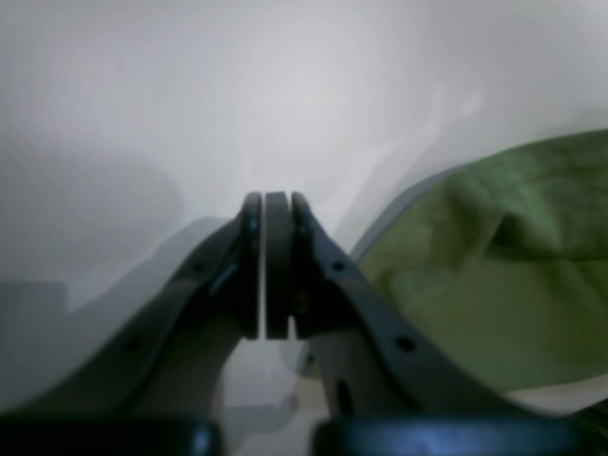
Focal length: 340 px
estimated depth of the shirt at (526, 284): 19 centimeters.
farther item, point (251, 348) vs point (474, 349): Point (474, 349).
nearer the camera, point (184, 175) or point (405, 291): Point (184, 175).
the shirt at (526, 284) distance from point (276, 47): 17 centimeters.
